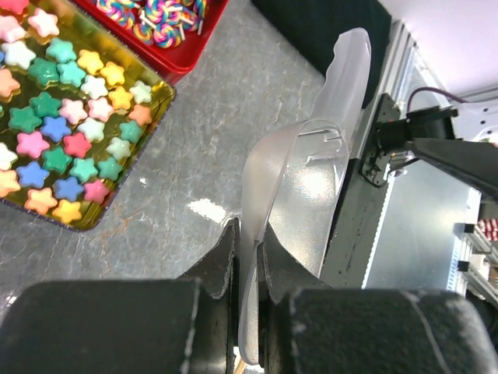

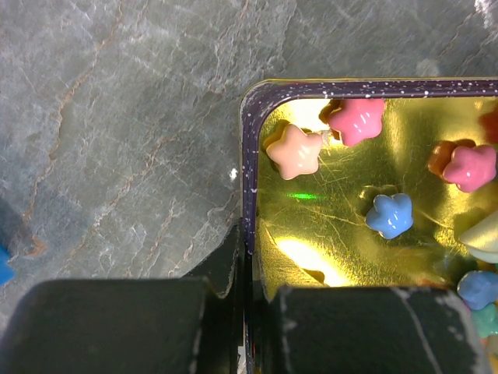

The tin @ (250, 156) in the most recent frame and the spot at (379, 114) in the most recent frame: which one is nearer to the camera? The tin @ (250, 156) in the most recent frame.
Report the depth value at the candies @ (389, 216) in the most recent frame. 0.154 m.
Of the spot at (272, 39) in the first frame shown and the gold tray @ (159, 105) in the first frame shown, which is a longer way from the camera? The spot at (272, 39) in the first frame shown.
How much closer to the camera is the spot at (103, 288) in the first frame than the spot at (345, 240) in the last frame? 0.139 m.
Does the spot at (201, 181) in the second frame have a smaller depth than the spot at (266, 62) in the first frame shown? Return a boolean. True
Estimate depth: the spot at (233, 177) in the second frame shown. 0.192 m.
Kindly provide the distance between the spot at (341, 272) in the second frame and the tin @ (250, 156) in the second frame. 0.113 m.
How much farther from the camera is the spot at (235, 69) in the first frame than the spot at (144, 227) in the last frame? 0.217 m.
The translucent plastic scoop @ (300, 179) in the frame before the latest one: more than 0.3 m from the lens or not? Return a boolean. False
